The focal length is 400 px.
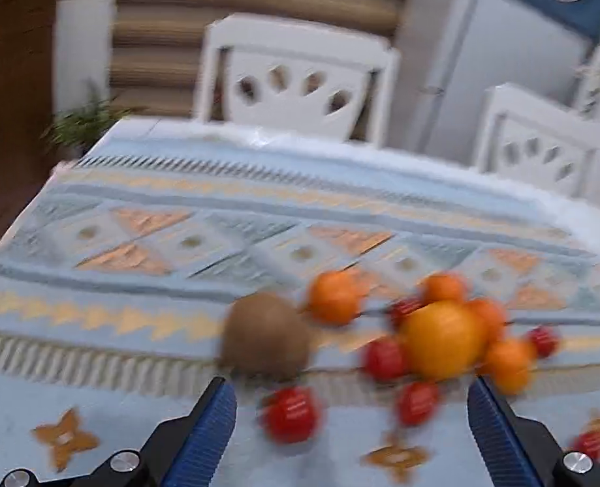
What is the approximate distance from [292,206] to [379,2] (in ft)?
5.163

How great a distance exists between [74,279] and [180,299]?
0.302ft

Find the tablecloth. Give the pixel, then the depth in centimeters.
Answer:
[119,407], 21.2 centimeters

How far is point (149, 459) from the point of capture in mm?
73

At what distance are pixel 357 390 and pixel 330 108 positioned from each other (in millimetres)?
633

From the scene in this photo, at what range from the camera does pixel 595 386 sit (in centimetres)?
28.4

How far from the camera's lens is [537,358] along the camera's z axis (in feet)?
0.997

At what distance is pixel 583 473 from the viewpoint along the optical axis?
0.054 meters

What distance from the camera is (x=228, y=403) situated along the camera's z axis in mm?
107

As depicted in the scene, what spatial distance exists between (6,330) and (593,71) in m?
1.262

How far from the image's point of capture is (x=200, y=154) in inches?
19.46

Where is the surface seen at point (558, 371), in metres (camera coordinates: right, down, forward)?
(0.232, 0.113, 0.296)

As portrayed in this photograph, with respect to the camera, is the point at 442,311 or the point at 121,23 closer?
the point at 442,311

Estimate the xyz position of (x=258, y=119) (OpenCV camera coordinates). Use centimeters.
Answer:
(-8.3, -23.6, 74.2)

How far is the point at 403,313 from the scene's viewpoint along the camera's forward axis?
0.979 ft

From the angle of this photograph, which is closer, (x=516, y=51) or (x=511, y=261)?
(x=511, y=261)

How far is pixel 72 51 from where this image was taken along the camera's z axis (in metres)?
1.528

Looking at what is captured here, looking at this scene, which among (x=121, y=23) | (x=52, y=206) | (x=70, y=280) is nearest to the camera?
(x=70, y=280)
